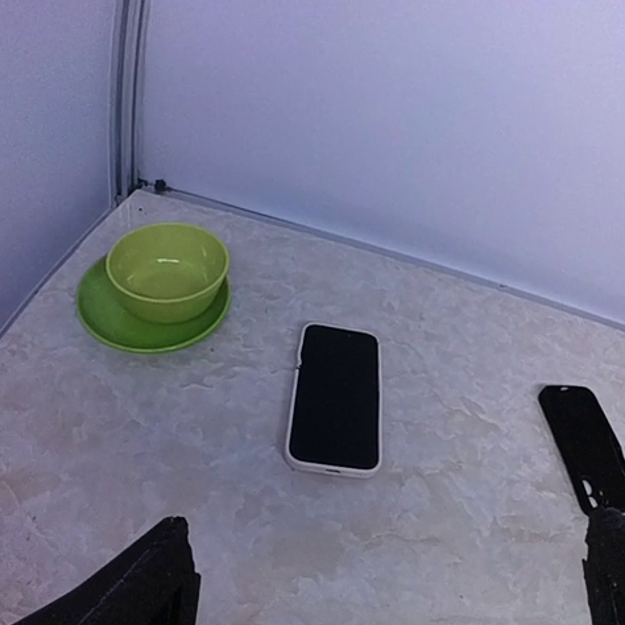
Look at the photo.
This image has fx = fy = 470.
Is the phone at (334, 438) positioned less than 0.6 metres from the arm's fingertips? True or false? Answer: true
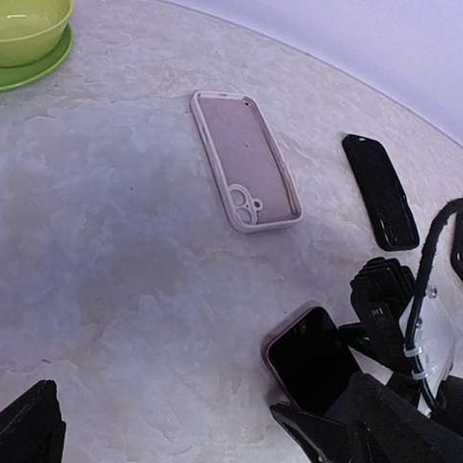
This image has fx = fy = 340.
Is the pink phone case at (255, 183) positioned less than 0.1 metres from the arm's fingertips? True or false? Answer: false
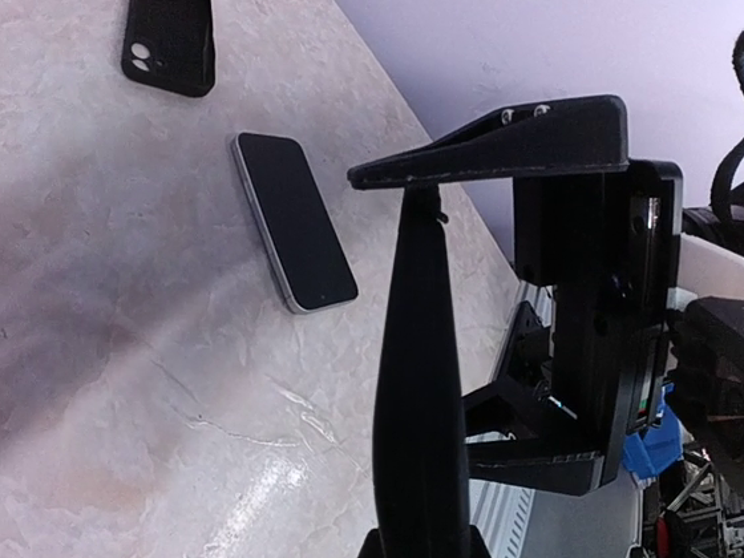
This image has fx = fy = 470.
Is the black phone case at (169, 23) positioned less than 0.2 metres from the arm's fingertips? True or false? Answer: false
